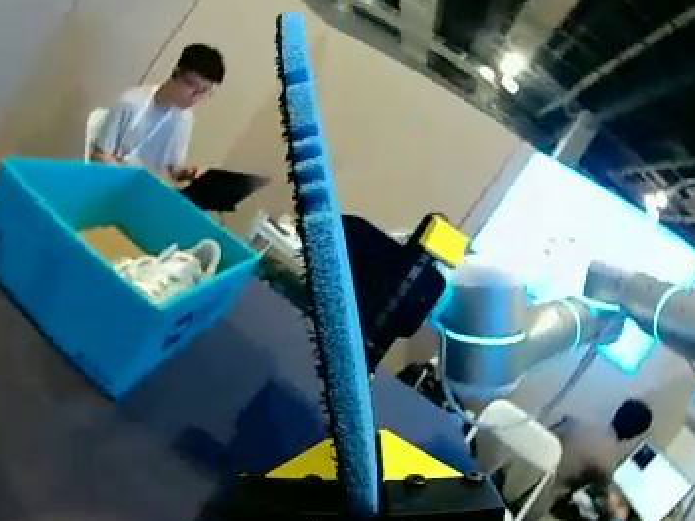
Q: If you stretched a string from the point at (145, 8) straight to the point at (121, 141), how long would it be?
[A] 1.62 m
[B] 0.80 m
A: [B]
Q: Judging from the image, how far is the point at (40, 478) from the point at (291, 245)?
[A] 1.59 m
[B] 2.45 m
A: [A]
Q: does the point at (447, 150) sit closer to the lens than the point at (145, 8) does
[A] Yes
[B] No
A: [B]
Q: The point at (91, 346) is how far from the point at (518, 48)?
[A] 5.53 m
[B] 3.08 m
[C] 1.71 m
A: [A]
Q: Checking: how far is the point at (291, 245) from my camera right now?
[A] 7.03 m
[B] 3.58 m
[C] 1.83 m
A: [C]
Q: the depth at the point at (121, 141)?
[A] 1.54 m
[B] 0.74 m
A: [A]
